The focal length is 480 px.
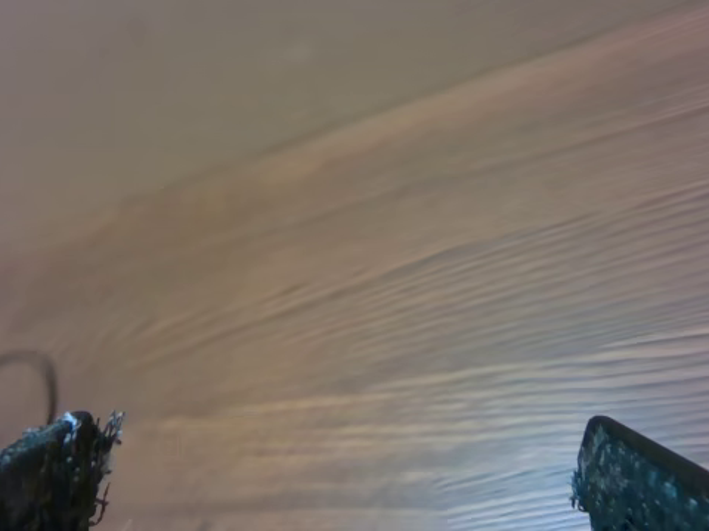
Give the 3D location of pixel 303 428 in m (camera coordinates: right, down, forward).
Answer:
(-0.039, 0.127, 0.371)

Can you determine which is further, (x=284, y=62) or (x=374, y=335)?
(x=284, y=62)

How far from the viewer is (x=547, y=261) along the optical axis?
0.378 meters

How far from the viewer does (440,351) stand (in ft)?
1.202

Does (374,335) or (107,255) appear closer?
(374,335)

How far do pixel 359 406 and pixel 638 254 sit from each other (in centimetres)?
23.5

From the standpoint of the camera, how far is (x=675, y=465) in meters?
0.071

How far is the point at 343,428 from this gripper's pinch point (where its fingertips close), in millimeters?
277

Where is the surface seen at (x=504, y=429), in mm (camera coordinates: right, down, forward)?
(98, 108, 313)

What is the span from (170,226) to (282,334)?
0.944ft

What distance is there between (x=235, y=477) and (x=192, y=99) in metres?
0.460

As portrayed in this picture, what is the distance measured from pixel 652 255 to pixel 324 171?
355 millimetres

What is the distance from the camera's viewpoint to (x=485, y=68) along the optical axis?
0.565m

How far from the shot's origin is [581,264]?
0.365 m

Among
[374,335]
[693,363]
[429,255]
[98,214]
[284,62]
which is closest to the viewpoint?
[693,363]

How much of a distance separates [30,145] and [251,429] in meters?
0.554

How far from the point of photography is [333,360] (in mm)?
399

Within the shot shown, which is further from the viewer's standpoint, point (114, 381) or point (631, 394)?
point (114, 381)

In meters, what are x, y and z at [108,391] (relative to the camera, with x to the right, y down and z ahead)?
(-0.249, 0.128, 0.481)

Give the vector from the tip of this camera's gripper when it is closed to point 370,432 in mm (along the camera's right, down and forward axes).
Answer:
(13, 87, 253)

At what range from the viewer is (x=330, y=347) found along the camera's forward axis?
408 mm

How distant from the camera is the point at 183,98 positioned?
606mm

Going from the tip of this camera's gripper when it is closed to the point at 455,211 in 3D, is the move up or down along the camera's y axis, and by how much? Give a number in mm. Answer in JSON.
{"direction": "up", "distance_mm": 85}

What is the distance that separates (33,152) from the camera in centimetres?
67.1

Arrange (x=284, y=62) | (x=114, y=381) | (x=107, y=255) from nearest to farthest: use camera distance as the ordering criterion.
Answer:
(x=114, y=381) → (x=284, y=62) → (x=107, y=255)

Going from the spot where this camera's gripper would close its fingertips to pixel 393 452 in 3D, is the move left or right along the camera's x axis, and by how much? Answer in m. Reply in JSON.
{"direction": "right", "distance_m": 0.029}

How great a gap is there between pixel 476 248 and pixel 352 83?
0.290 meters
